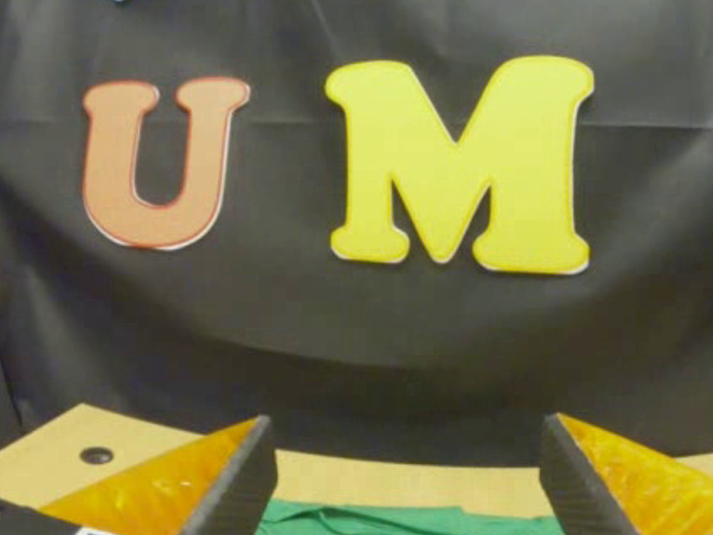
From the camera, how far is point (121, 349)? 903 mm from the camera.
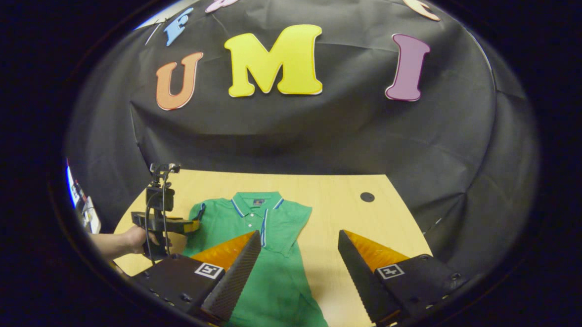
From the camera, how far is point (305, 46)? 366 mm from the camera.
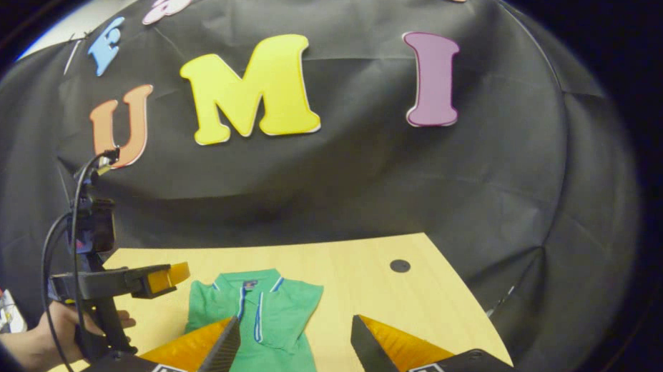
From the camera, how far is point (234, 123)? 530 mm from the camera.
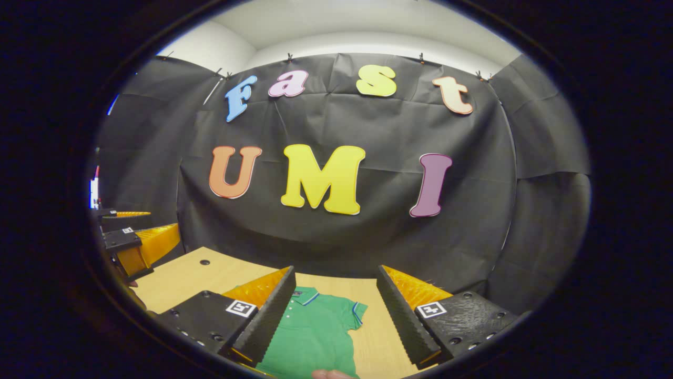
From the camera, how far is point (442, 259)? 625 mm from the camera.
